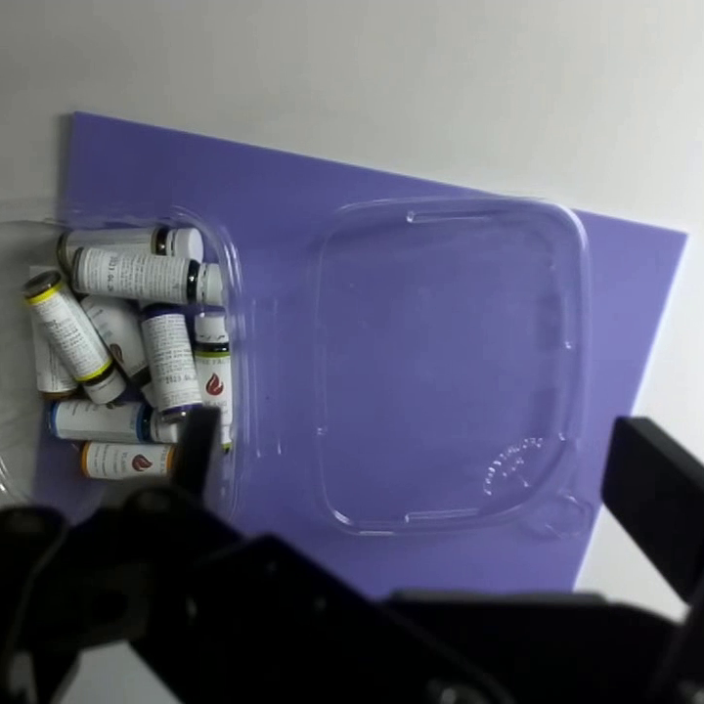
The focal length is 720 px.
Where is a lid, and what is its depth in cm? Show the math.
Location: (447, 280)
Opposite edges: (445, 199), (451, 527)
Size in pixels = √((451 − 445)² + (527 − 199)²) = 328 px
True size ≈ 18.2 cm
Distance = focal length × true size / size in pixels = 720 × 18.2 / 328 = 40.0 cm
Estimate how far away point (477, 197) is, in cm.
36.5
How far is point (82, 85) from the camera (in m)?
0.40
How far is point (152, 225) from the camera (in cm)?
40.6
